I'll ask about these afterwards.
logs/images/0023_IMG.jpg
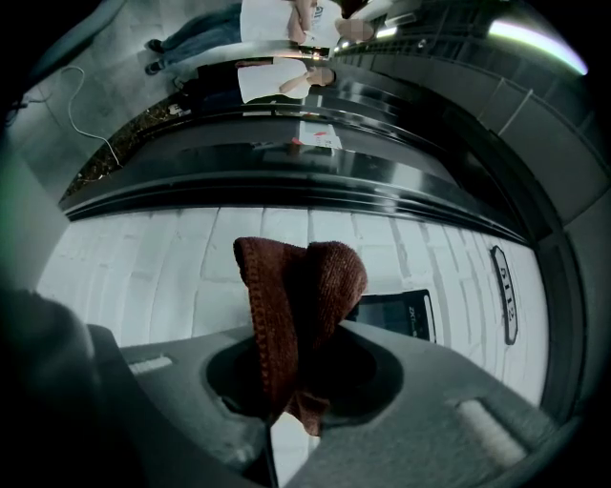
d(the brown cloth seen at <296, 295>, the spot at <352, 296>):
1.4 inches
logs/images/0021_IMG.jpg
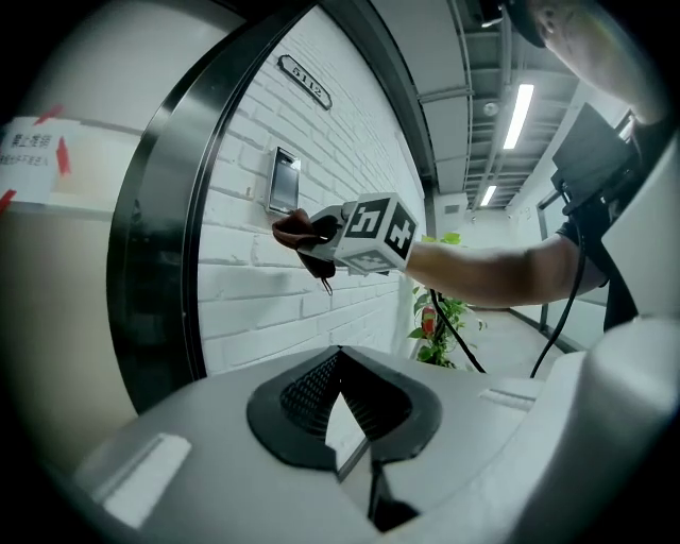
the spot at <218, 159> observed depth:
8.4 inches
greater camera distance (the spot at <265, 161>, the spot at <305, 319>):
the spot at <305, 319>
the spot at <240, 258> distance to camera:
10.6 inches
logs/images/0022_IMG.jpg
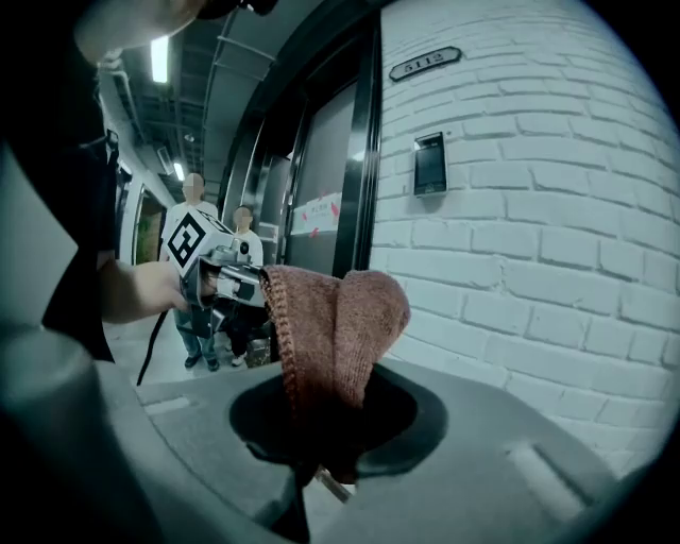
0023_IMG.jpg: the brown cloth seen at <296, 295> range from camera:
3.4 inches
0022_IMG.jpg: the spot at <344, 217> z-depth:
17.2 inches
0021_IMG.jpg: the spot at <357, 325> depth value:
25.7 inches
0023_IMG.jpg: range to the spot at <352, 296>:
3.1 inches
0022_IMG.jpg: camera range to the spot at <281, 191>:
74.9 inches
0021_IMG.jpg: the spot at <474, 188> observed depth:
118.6 inches
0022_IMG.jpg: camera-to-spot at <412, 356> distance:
12.7 inches
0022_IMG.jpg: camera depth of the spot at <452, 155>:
10.5 inches
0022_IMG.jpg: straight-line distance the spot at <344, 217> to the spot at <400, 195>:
6.3 inches
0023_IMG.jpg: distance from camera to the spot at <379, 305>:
4.9 inches
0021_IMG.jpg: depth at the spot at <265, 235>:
12.2 inches
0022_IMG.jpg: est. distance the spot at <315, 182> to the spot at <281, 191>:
46.3 inches
